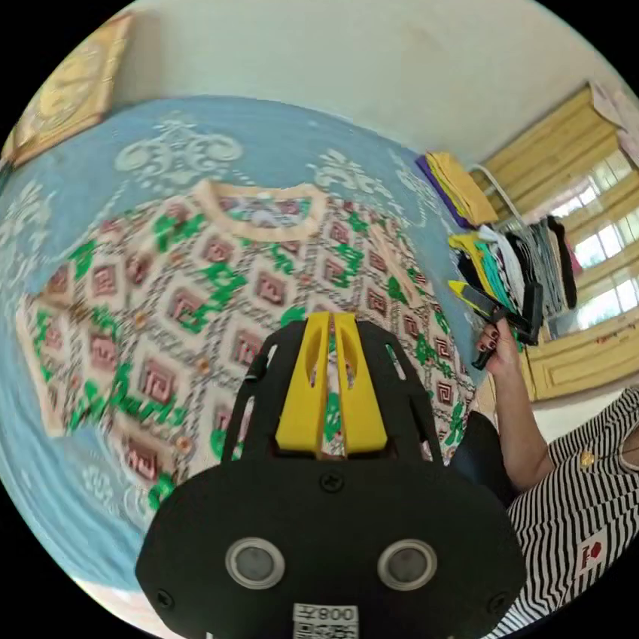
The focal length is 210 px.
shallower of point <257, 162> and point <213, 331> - point <213, 331>
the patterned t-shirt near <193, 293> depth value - 22.5 centimetres
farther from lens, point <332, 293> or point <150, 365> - point <332, 293>
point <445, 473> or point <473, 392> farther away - point <473, 392>
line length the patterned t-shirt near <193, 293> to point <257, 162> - 30.3 centimetres
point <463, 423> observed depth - 33.4 centimetres
